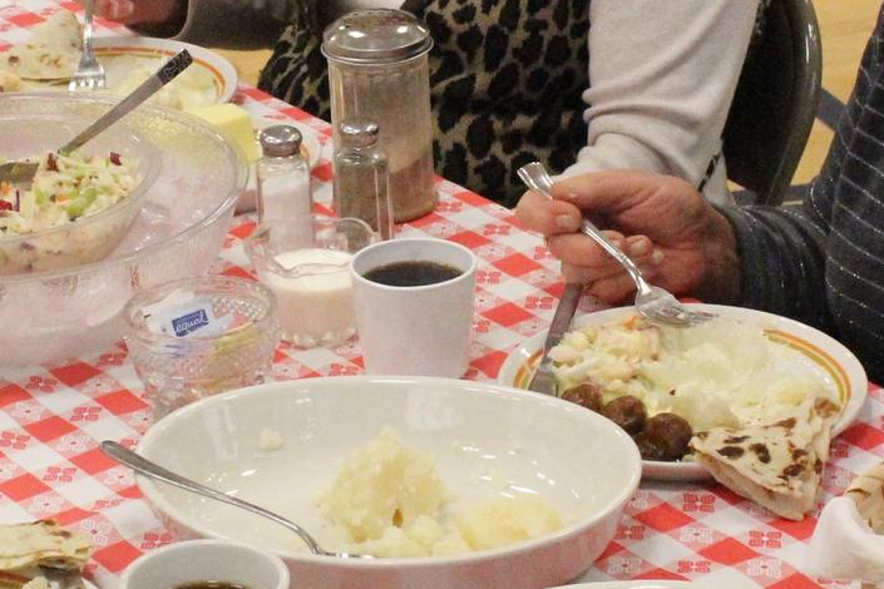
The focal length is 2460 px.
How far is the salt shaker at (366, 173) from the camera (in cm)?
216.0
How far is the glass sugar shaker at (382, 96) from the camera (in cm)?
218.0
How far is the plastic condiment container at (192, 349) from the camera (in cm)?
187.8
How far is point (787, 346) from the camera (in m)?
1.88
